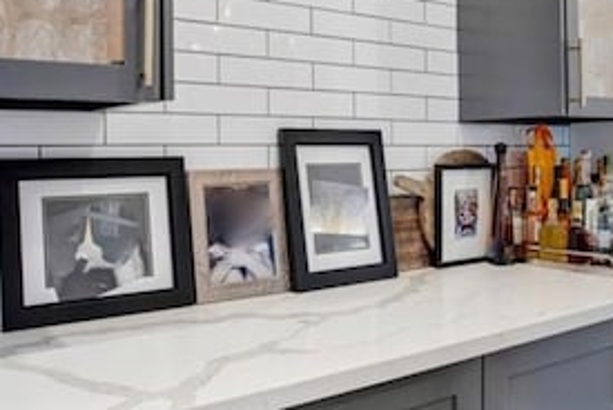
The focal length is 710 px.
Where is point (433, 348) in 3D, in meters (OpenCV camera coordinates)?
(0.22, 0.25, 1.27)

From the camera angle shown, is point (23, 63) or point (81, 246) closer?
point (23, 63)

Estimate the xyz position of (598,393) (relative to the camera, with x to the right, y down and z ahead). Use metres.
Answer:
(0.67, 0.43, 1.67)

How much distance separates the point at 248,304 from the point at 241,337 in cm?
29

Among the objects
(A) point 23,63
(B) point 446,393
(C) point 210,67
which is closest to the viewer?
(A) point 23,63

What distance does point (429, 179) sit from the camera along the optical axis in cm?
212

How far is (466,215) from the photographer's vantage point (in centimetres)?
217

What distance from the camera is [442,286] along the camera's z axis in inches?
72.4

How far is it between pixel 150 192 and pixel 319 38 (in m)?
0.65

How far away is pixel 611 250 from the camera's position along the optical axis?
2027 mm

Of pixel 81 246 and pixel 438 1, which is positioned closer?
pixel 81 246

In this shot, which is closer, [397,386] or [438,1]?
[397,386]

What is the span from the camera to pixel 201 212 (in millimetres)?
1637

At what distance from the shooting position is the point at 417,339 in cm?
132

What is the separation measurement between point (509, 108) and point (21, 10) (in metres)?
1.42

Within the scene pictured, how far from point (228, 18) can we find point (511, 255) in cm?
114

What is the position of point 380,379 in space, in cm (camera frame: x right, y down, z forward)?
(12, 28, 119)

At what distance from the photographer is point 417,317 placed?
59.0 inches

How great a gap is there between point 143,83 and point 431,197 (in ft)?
3.68

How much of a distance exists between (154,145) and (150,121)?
57mm

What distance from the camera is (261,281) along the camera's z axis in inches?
67.6

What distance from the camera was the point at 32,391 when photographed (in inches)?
40.3

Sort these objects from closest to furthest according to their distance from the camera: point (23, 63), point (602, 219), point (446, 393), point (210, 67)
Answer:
1. point (23, 63)
2. point (446, 393)
3. point (210, 67)
4. point (602, 219)
